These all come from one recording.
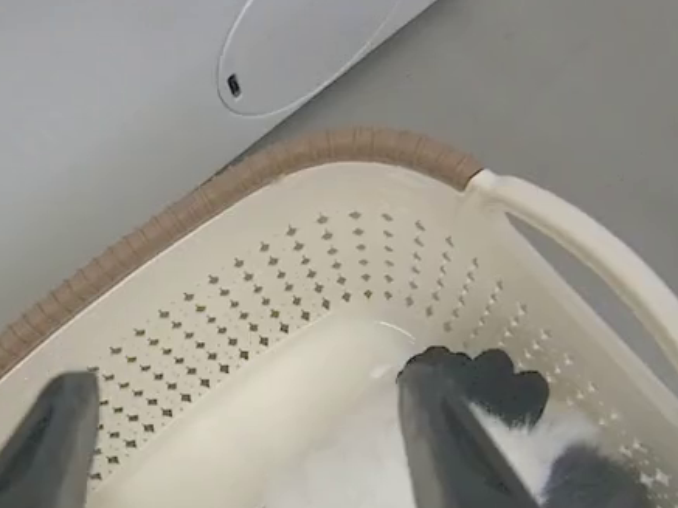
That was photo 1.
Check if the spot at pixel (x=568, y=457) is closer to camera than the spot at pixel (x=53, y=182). Yes.
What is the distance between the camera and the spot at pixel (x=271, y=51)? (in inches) That's 13.8 in.
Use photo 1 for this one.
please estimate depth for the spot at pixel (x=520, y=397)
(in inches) 10.9 in, roughly.
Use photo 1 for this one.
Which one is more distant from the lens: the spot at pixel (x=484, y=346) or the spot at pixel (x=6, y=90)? The spot at pixel (x=484, y=346) is more distant.
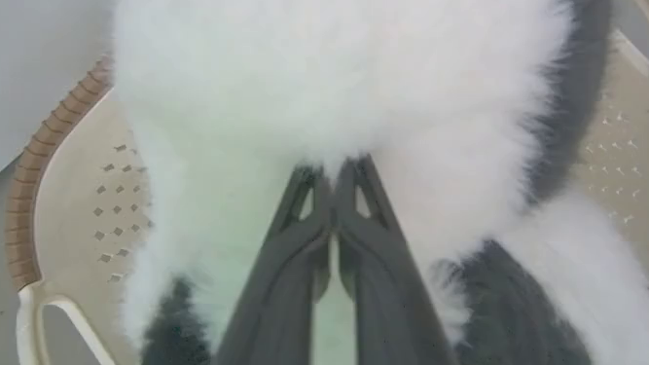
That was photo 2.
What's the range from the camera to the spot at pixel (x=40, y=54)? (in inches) It's roughly 11.5 in from the lens.
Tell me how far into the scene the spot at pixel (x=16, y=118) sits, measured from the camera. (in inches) Maybe 13.2 in.
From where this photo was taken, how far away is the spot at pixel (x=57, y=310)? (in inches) Estimated at 10.1 in.
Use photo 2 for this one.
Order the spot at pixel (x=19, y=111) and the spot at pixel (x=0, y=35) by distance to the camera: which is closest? I'd say the spot at pixel (x=0, y=35).
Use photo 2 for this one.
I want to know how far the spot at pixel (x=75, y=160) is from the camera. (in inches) I'd say 10.1 in.
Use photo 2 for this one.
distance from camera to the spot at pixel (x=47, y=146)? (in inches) That's 9.4 in.
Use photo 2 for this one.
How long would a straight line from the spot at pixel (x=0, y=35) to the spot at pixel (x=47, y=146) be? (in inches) My estimate is 3.0 in.
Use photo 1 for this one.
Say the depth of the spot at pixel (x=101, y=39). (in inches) The camera is 10.8 in from the spot at pixel (x=101, y=39).
